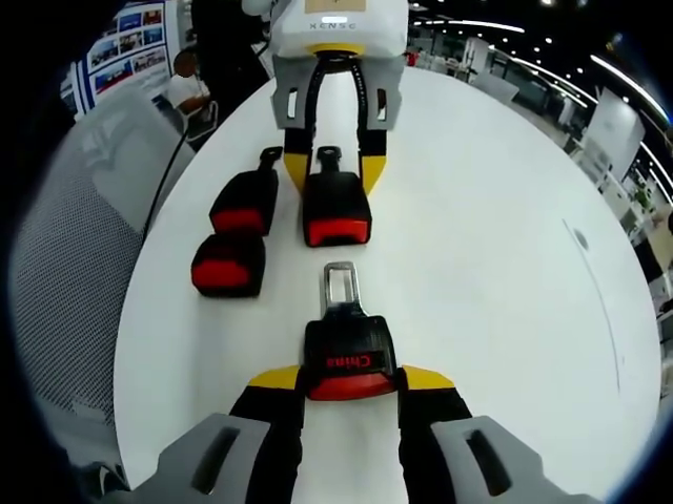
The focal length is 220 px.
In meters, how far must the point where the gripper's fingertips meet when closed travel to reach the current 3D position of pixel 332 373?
0.024

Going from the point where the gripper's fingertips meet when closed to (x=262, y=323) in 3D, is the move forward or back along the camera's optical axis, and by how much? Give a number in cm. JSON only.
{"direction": "forward", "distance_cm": 2.2}

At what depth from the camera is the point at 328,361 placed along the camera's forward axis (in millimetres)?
108

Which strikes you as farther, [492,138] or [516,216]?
[492,138]

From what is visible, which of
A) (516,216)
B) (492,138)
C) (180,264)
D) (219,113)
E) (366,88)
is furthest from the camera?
(219,113)

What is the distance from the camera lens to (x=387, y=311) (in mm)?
156

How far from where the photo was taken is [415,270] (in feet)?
0.578

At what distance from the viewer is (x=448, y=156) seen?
286 millimetres

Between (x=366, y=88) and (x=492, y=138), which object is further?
(x=492, y=138)

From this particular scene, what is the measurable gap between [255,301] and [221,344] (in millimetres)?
42

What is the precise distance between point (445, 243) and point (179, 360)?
24.9 cm

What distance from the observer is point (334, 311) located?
0.460 ft

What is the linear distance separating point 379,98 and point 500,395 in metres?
0.251

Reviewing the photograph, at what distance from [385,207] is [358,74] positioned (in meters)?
0.129

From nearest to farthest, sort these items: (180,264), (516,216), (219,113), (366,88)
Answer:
(366,88), (180,264), (516,216), (219,113)

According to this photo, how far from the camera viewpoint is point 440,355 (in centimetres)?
13.8

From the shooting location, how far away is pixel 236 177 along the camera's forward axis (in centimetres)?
19.2

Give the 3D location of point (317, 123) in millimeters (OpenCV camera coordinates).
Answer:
(-47, -237, 329)

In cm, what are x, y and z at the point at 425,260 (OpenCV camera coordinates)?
(6.9, 0.0, 18.1)

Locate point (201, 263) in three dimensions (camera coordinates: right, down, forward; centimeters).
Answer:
(-10.1, 0.1, 13.5)

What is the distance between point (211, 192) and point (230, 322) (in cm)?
16.9

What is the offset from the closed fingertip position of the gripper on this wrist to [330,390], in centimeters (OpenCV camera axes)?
(-1.1, 0.5, -2.4)

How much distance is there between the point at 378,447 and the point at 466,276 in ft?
0.499

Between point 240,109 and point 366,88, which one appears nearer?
point 366,88

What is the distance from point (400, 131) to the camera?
0.322 metres

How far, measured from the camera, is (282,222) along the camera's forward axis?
20.0 centimetres

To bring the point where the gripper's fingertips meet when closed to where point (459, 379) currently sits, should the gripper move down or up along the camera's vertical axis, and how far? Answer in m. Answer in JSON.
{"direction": "down", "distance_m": 0.022}
